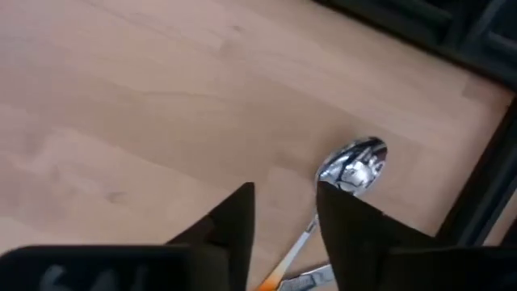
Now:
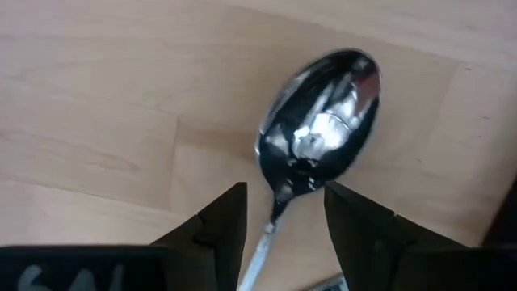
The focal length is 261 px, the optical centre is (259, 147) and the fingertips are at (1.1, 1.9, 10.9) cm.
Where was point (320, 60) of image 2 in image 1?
[359, 139]
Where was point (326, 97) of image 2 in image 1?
[359, 155]
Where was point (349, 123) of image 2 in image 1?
[371, 169]
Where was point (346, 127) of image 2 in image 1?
[369, 170]
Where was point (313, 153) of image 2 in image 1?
[351, 180]
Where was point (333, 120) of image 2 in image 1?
[363, 165]
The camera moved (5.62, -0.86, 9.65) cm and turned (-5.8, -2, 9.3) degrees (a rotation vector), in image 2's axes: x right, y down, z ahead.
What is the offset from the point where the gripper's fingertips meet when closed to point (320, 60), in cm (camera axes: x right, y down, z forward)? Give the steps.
Same point in image 1: (359, 139)
Lens distortion: small
Without the rotation = (359, 139) rotated by (5.8, 2, -9.3) degrees = (366, 95)
Parallax in x = 366 - 320 = 46 px
Pixels from centre = 366 - 259 = 107 px
Depth = (focal length * move right - pixels from centre * move ahead) / parallax = (261 * 5.62 - 107 * 9.65) / 46 = (1466.82 - 1032.55) / 46 = 434.27 / 46 = 9.4 cm
Right of the camera = (x - centre x) * depth / focal length = (320 - 259) * 9.4 / 261 = 2.2 cm
Down from the camera = (y - centre y) * depth / focal length = (60 - 147) * 9.4 / 261 = -3.1 cm
Offset = (right, down, depth) - fingertips = (2.2, -3.1, 9.4) - (1.1, 1.9, 10.9) = (1.1, -5.0, -1.5) cm
If I closed now, would that point be between the fingertips? no
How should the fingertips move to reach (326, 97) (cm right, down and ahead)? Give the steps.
Same point in image 1: (359, 155)
Lens distortion: small
Without the rotation = (359, 155) rotated by (5.8, 2, -9.3) degrees = (368, 111)
Parallax in x = 368 - 326 = 42 px
Pixels from centre = 368 - 259 = 109 px
Depth = (focal length * move right - pixels from centre * move ahead) / parallax = (261 * 5.62 - 109 * 9.65) / 42 = (1466.82 - 1051.85) / 42 = 414.97 / 42 = 9.9 cm
Right of the camera = (x - centre x) * depth / focal length = (326 - 259) * 9.9 / 261 = 2.5 cm
Down from the camera = (y - centre y) * depth / focal length = (97 - 147) * 9.9 / 261 = -1.9 cm
Offset = (right, down, depth) - fingertips = (2.5, -1.9, 9.9) - (1.1, 1.9, 10.9) = (1.4, -3.8, -1.0) cm
If I closed now, would that point be between the fingertips? no
